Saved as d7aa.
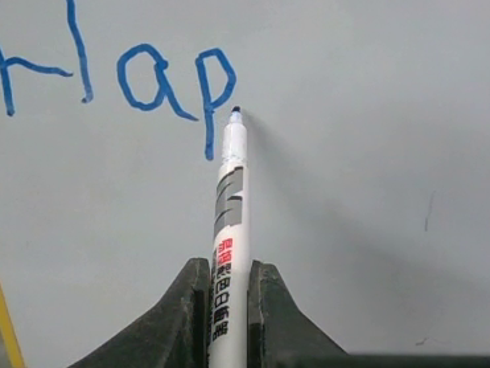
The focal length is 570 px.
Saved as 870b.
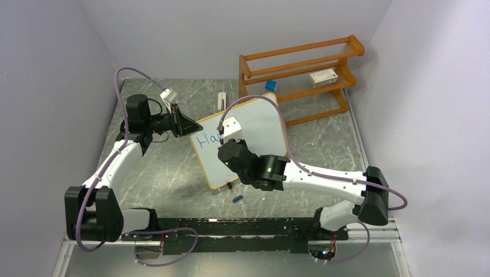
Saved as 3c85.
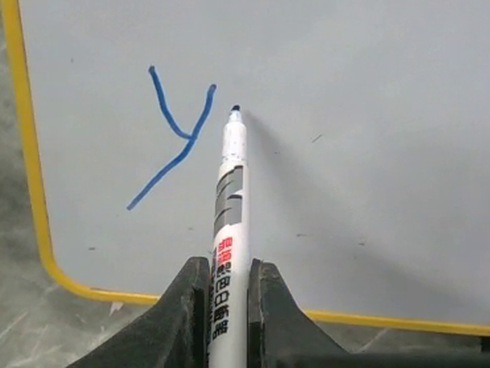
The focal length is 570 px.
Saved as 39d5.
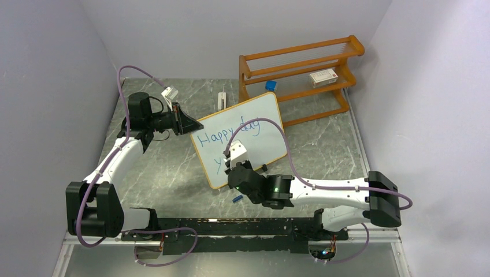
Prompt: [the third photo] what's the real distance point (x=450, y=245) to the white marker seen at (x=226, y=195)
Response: 12.9 cm

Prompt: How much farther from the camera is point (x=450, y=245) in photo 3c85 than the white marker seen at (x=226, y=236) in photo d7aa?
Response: 9.5 cm

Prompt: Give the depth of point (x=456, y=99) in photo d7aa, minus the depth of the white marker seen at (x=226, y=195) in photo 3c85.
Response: 5.4 cm

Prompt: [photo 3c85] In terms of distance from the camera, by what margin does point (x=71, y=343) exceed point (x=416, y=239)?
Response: 4.8 cm

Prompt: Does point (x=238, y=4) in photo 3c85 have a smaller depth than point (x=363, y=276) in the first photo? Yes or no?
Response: yes

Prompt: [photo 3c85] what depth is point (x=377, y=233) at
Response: 24.4 cm

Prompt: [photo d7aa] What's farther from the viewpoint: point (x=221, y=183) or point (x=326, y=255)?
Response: point (x=326, y=255)

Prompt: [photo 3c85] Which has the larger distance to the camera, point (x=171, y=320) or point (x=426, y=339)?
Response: point (x=426, y=339)

